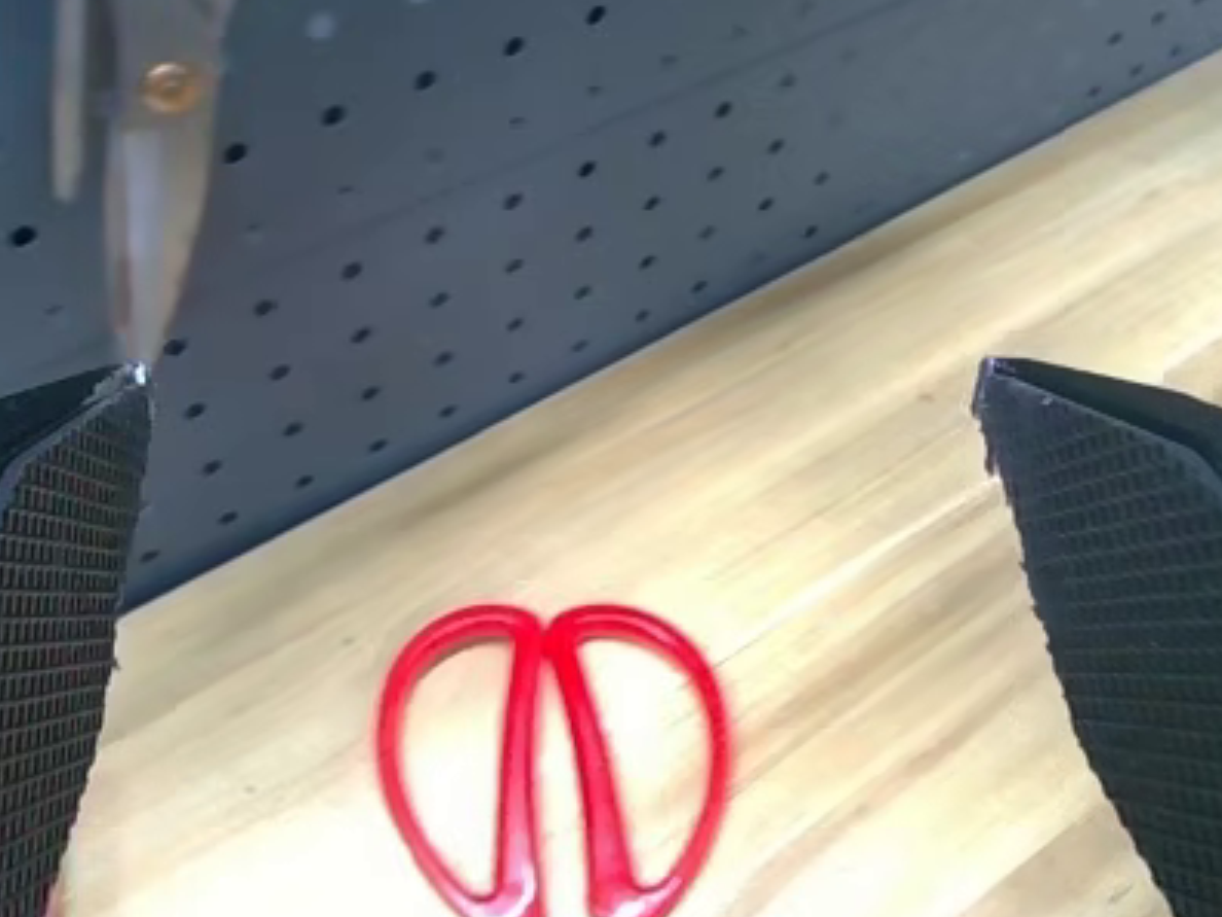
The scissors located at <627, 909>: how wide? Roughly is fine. 3 in
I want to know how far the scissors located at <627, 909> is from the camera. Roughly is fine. 11 in
